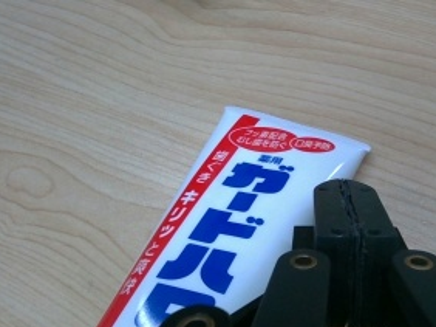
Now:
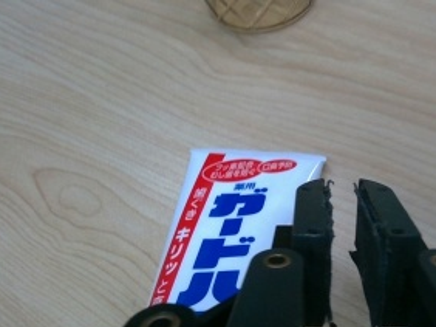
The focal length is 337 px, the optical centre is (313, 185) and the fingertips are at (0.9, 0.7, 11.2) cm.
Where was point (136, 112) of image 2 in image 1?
[89, 85]
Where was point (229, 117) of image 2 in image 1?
[188, 82]
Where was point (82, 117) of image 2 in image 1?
[30, 94]
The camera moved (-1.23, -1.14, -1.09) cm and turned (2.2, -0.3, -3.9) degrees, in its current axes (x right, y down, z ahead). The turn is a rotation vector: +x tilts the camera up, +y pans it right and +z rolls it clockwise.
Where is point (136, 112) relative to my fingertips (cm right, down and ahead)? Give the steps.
Same point in image 1: (89, 85)
Lens distortion: small
With the camera's turn undone = (89, 85) rotated by (-2.2, 0.3, 3.9) degrees = (101, 85)
Shift in x = 101 - 136 = -35 px
Pixels from centre = 101 - 313 = -212 px
Depth = (focal length × move right - pixels from centre × move ahead) / shift = (337 × (-1.23) - (-212) × (-1.09)) / (-35) = (-414.51 - 231.08) / (-35) = -645.59 / (-35) = 18.4 cm
Right of the camera = (x - centre x) × depth / focal length = (136 - 313) × 18.4 / 337 = -9.7 cm
Down from the camera = (y - centre y) × depth / focal length = (112 - 185) × 18.4 / 337 = -4.0 cm
Offset = (right, down, depth) - fingertips = (-9.7, -4.0, 18.4) - (0.9, 0.7, 11.2) = (-10.6, -4.7, 7.2) cm
Between the fingers? no
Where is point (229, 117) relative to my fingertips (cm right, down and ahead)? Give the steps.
Same point in image 1: (188, 82)
Lens distortion: small
With the camera's turn undone = (188, 82) rotated by (-2.2, 0.3, 3.9) degrees = (198, 88)
Shift in x = 198 - 229 = -31 px
Pixels from centre = 198 - 313 = -115 px
Depth = (focal length × move right - pixels from centre × move ahead) / shift = (337 × (-1.23) - (-115) × (-1.09)) / (-31) = (-414.51 - 125.35) / (-31) = -539.86 / (-31) = 17.4 cm
Right of the camera = (x - centre x) × depth / focal length = (229 - 313) × 17.4 / 337 = -4.3 cm
Down from the camera = (y - centre y) × depth / focal length = (117 - 185) × 17.4 / 337 = -3.5 cm
Offset = (right, down, depth) - fingertips = (-4.3, -3.5, 17.4) - (0.9, 0.7, 11.2) = (-5.2, -4.2, 6.2) cm
Between the fingers? no
